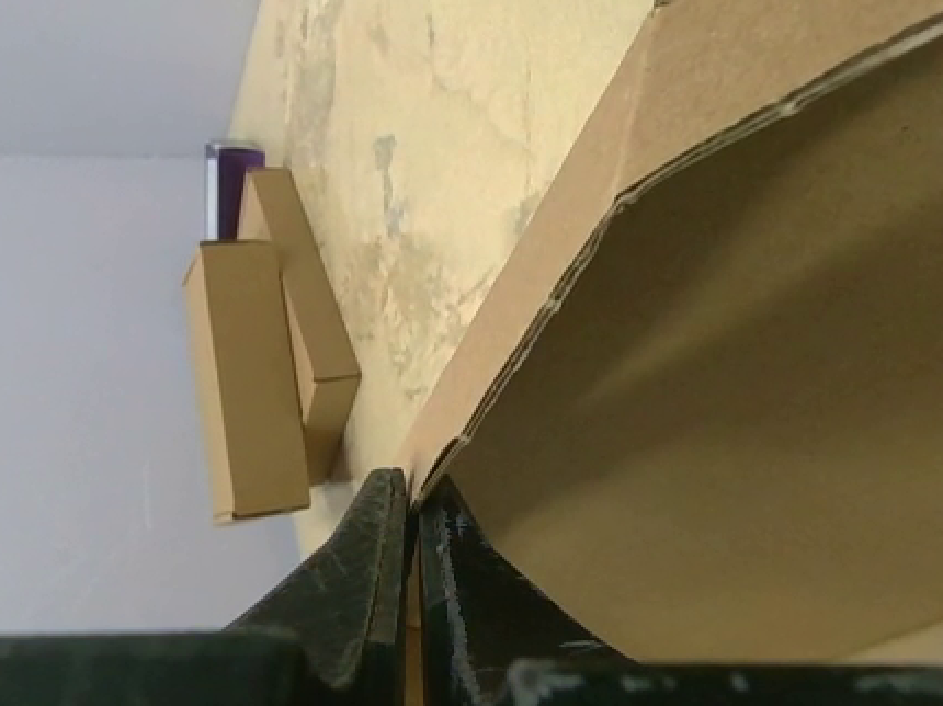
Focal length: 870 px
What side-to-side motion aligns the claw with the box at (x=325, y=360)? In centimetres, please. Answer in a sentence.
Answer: The lateral offset of the box at (x=325, y=360) from the gripper fingertips is 6.0 centimetres left.
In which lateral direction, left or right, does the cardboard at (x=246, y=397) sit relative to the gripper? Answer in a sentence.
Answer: In the photo, the cardboard at (x=246, y=397) is found to the left of the gripper.
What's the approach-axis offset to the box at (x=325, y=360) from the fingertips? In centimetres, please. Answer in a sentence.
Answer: Looking down the gripper's axis, the fingertips are behind the box at (x=325, y=360) by 27.9 centimetres.
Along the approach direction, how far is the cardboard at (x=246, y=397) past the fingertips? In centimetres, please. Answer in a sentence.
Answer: Only counting the approach direction, the cardboard at (x=246, y=397) is forward of the fingertip plane by 26.7 centimetres.
